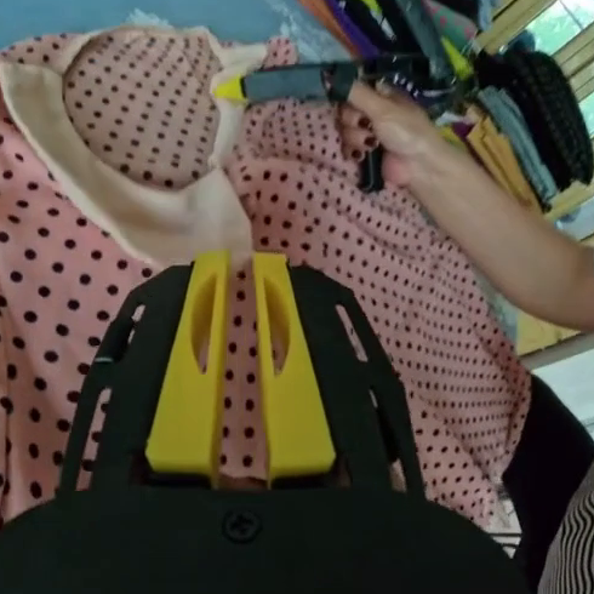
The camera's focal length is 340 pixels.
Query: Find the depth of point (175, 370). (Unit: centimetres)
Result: 7.8 cm
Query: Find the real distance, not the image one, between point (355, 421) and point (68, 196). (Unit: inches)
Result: 10.1 in
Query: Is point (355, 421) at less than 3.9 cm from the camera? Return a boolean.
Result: false
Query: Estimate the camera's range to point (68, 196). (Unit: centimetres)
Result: 21.6 cm
